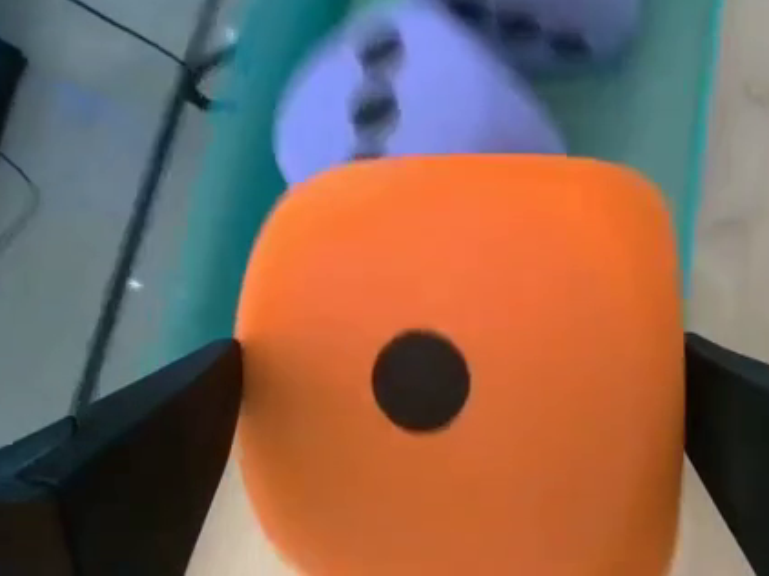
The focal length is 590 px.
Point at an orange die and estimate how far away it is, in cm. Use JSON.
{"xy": [458, 412], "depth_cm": 9.7}
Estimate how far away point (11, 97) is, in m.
2.012
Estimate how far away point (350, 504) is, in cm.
10.0
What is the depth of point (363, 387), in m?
0.100
